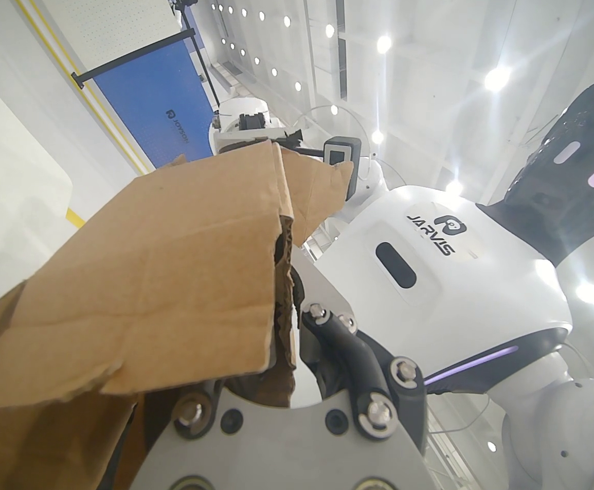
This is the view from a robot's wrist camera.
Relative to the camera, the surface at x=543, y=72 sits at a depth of 9.1 ft.
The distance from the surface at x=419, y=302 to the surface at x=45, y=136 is 7.2 ft.
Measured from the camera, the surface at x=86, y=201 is 5.1 ft away.
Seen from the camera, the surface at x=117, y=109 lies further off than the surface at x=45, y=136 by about 2.8 ft.
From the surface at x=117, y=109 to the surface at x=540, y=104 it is 16.2 ft.
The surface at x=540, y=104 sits 9.8 ft from the camera.
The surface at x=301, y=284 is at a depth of 0.3 ft.
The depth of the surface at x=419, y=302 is 0.9 ft.
